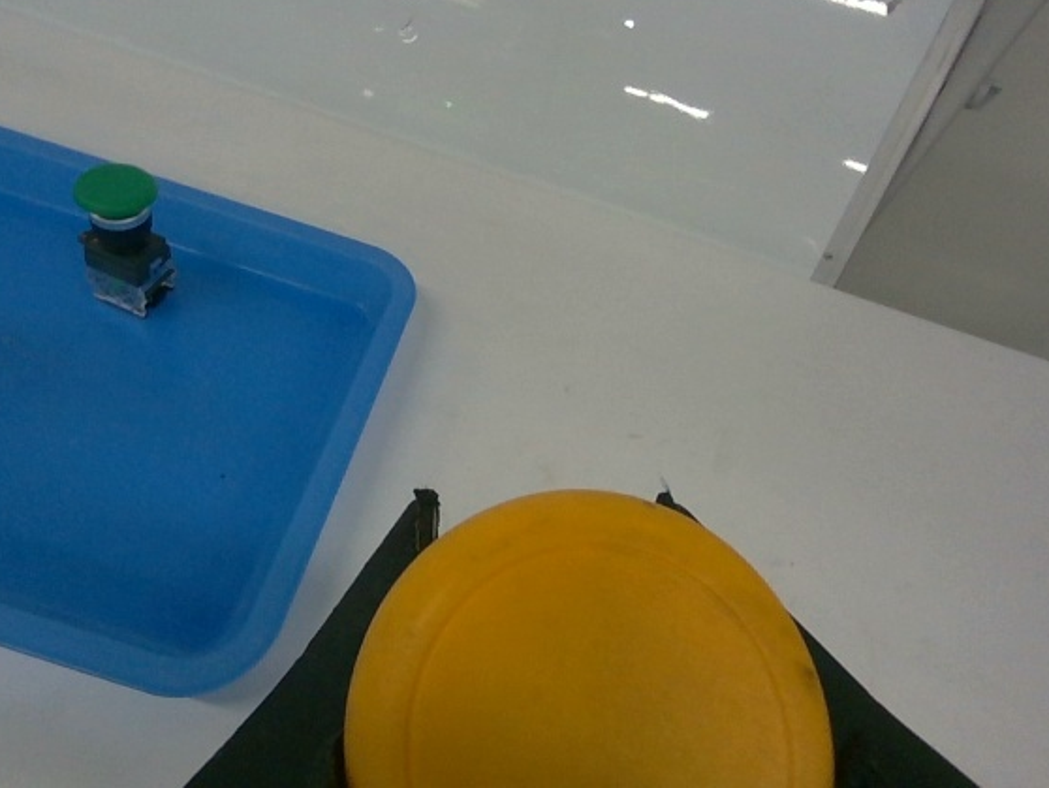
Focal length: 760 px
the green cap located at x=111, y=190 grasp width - 37 mm
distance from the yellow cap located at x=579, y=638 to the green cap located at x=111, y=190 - 359 mm
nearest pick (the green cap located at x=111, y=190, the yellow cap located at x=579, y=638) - The yellow cap
